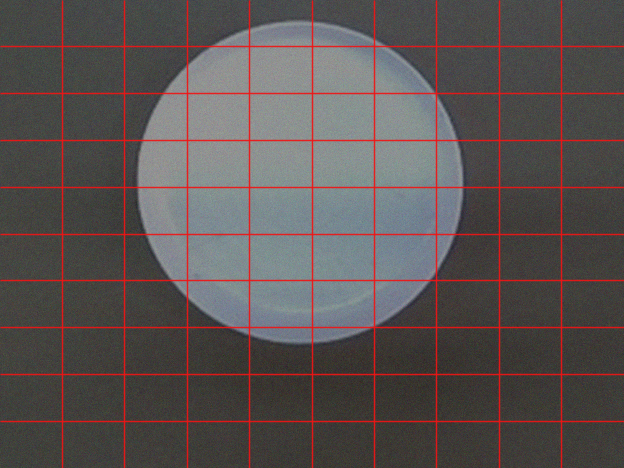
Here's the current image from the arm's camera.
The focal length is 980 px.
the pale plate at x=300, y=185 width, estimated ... 7 inches
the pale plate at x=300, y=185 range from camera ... 22 inches
